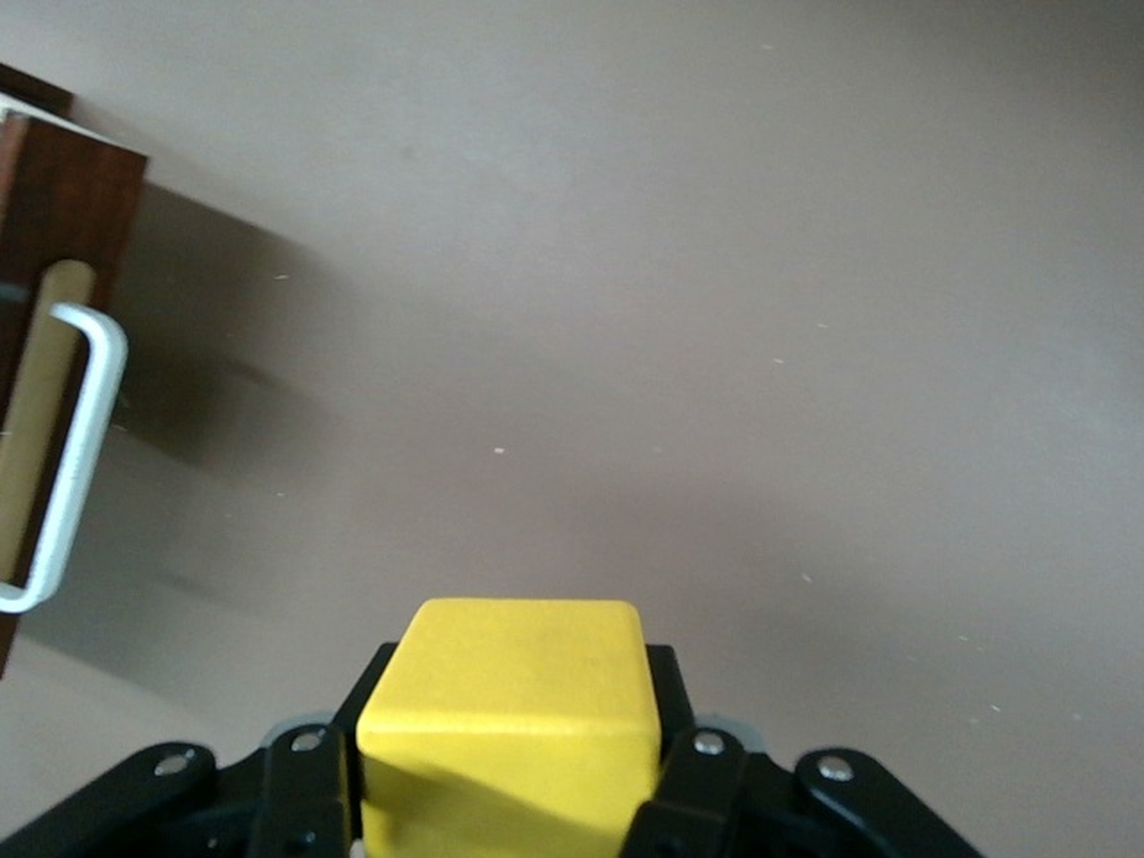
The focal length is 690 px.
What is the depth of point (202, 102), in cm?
45.9
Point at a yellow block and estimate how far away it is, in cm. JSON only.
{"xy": [510, 723], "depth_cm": 10.8}
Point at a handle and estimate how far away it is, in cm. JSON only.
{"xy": [104, 335], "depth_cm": 33.9}
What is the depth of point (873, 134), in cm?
41.9
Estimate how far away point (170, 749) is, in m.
0.111
